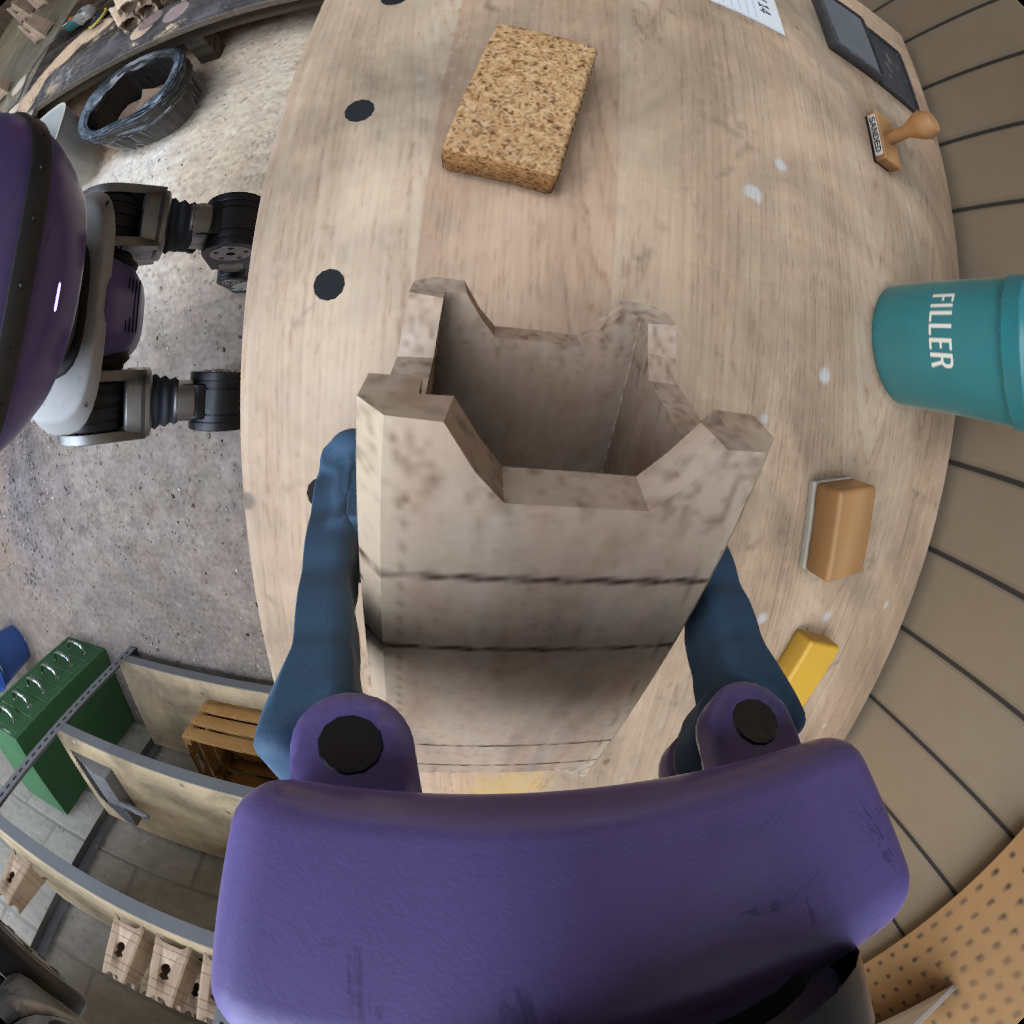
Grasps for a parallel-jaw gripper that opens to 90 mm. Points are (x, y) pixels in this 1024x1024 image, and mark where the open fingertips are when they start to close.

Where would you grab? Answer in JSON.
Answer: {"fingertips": [[451, 95], [589, 129]]}

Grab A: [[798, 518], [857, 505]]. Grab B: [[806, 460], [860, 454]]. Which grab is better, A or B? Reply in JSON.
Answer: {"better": "A", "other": "misses"}

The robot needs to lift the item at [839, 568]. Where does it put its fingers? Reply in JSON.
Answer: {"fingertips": [[813, 577], [833, 465]]}

